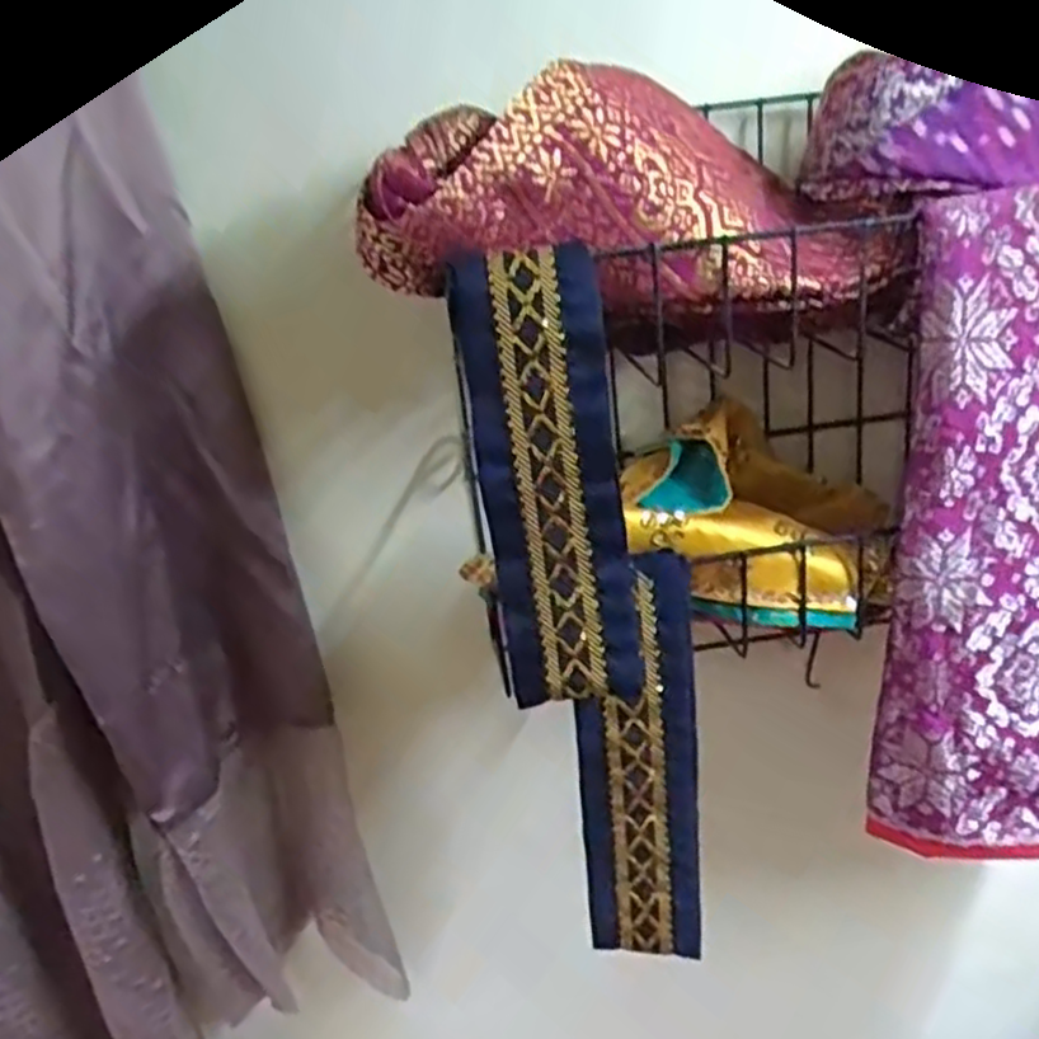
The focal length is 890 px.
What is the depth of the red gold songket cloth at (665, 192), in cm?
34.6
